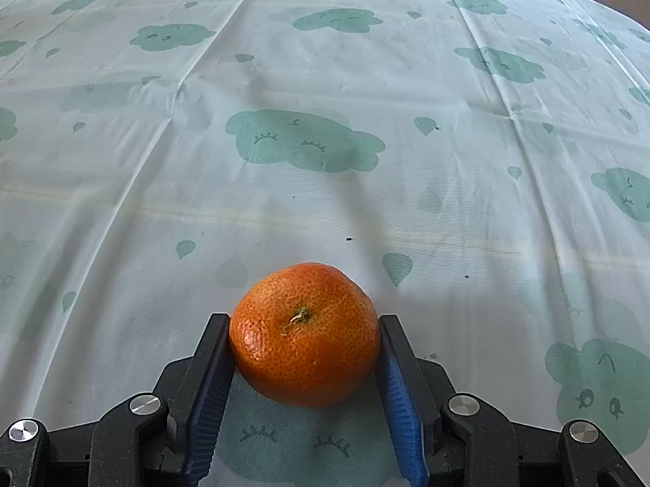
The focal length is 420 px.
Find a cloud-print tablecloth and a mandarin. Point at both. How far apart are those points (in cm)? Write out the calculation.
Cloud-print tablecloth: pixel (300, 65), depth ≈ 23.3 cm
Mandarin: pixel (305, 332), depth ≈ 9.7 cm
Offset across the image ≈ 11.7 cm
Depth offset = 23.3 − 9.7 = 13.6 cm
Straight-line distance = √(offset across the image² + depth offset²) = √(11.7² + 13.6²) = 17.9 cm
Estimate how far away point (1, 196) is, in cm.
16.8
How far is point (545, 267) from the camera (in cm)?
14.4
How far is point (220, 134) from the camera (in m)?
0.19
